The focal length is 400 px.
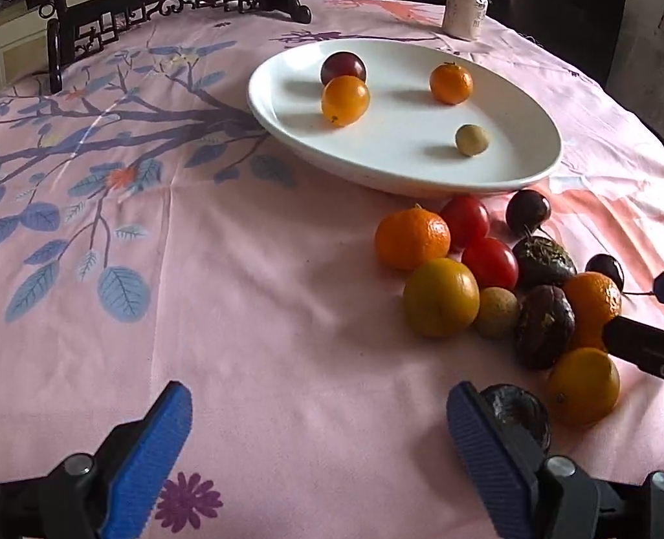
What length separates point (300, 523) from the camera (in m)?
0.123

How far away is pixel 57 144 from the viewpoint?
28.8 centimetres

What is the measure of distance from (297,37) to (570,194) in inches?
14.76

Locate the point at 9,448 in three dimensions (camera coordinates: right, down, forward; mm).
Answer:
(-147, 82, 123)

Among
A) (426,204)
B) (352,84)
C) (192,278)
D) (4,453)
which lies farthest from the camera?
(352,84)

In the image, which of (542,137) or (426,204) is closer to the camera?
(426,204)

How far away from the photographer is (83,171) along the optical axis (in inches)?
10.11

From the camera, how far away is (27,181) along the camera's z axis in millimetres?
251

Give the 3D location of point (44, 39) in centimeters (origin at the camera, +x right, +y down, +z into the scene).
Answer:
(-92.0, -76.0, 87.6)

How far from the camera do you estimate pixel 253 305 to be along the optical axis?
19.0cm

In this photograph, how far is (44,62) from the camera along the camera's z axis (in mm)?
434

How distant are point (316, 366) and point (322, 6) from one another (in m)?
0.671

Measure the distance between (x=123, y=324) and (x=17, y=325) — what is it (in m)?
0.071

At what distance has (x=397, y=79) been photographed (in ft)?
1.181

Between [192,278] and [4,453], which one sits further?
[192,278]

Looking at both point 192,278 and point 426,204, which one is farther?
point 426,204

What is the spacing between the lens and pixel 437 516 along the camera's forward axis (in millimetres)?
127

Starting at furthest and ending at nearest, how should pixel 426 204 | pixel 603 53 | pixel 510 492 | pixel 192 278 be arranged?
pixel 603 53, pixel 426 204, pixel 192 278, pixel 510 492

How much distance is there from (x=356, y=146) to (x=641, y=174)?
0.308 meters

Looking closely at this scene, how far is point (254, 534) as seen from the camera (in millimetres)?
119

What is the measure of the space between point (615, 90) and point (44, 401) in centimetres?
190.4

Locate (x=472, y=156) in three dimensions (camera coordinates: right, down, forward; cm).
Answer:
(10.9, -8.7, 28.5)

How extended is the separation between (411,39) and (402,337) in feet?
1.523
